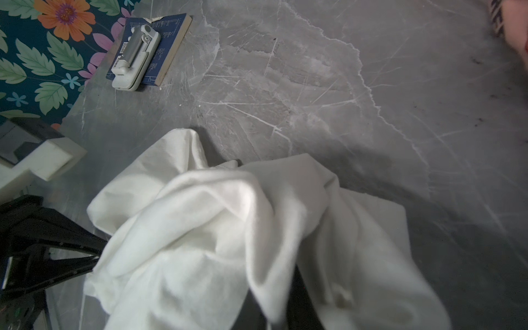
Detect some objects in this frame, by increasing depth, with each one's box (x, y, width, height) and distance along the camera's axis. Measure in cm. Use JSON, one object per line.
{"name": "white plastic device", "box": [111, 24, 50, 67], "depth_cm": 30.8}
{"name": "blue book", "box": [106, 13, 86, 73], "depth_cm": 32.3}

